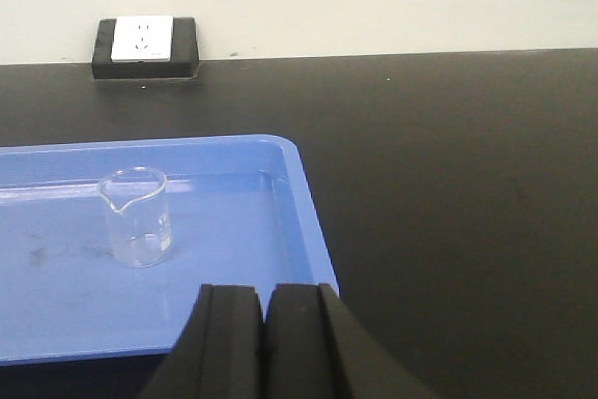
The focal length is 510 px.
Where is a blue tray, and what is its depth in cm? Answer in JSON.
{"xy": [32, 289], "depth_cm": 36.7}
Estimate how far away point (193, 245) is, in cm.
40.5
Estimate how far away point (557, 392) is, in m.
0.287
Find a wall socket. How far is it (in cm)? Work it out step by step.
Pixel: (143, 36)
Endpoints: (113, 38), (171, 38)
Size in the image = 171 - 113 = 58 px
Actual size ~ 8.4 cm
Depth = focal length * actual size / size in the image = 510 * 8.4 / 58 = 73.9 cm
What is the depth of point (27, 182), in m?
0.484
